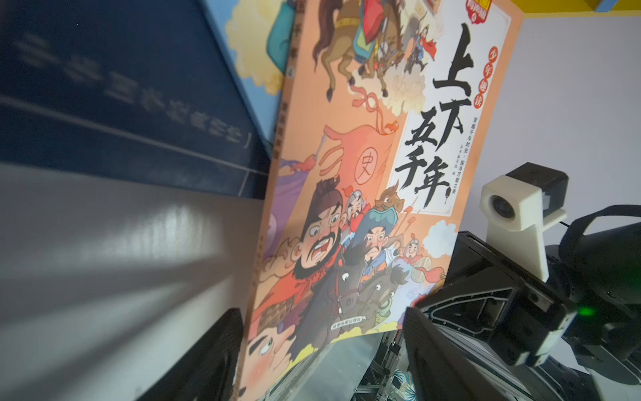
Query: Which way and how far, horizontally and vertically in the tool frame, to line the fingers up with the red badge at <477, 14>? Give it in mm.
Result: right: 82 millimeters; up: 113 millimeters
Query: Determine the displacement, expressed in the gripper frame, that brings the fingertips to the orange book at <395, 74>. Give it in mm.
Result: right: 32 millimeters; up: 87 millimeters; forward: 49 millimeters
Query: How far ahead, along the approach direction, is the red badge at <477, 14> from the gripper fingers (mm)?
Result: about 82 millimeters
